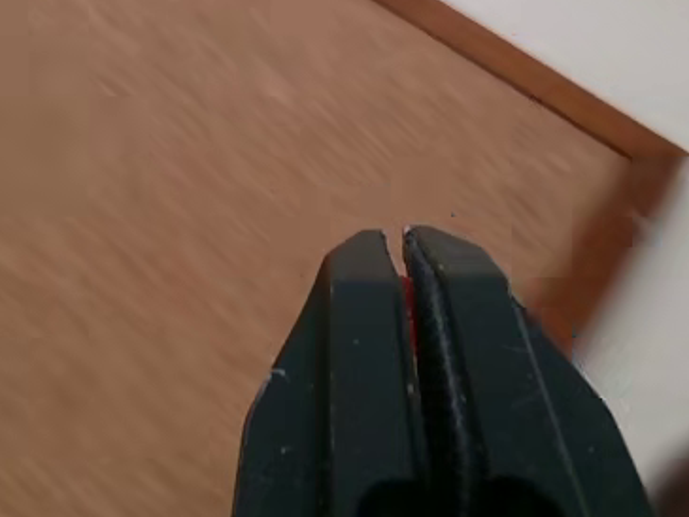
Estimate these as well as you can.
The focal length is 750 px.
[request] is the spot at (376, 191) behind the spot at (31, 404) depth-wise
[reply] yes
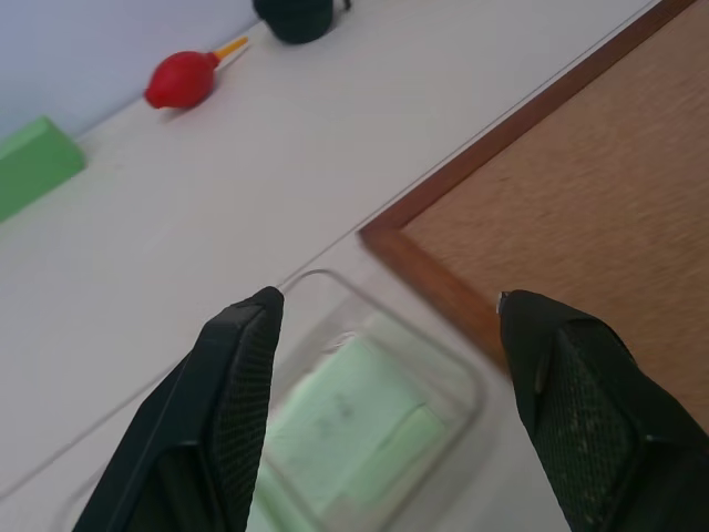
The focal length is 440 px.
[request] is the spot at (483, 253) behind the spot at (236, 481) depth-wise
[reply] yes
